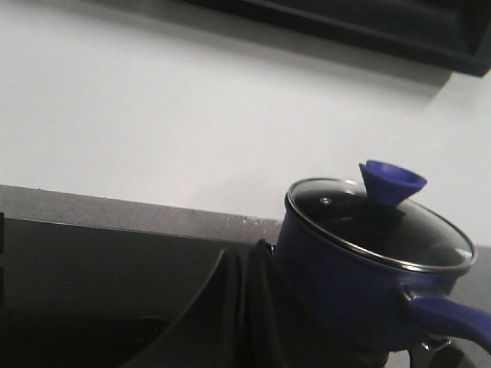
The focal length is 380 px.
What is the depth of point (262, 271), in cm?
8.7
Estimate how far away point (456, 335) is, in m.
0.233
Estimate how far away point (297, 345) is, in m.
0.058
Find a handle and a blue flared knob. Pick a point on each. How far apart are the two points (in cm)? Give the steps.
Handle: at (449, 317), depth ~ 23.8 cm
Blue flared knob: at (391, 182), depth ~ 31.4 cm
Difference across the image ~ 8.2 cm
Depth difference = 31.4 - 23.8 = 7.6 cm
Distance = sqrt(difference across the image**2 + depth difference**2) = sqrt(8.2**2 + 7.6**2) = 11.2 cm
